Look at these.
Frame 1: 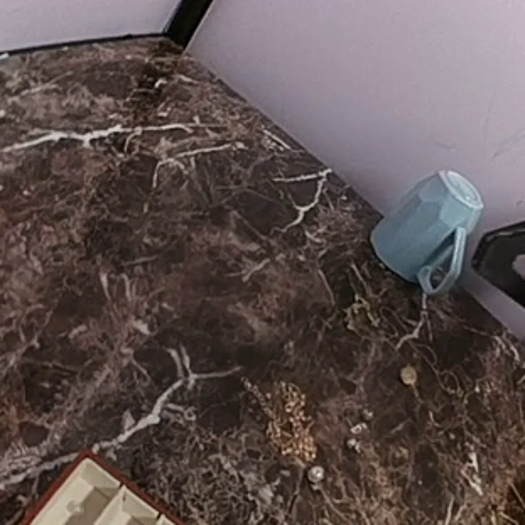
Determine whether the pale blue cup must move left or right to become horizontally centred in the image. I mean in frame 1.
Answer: Left.
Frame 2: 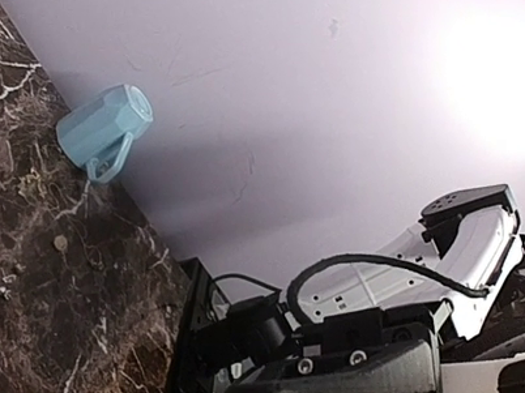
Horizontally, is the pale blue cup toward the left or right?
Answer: Left.
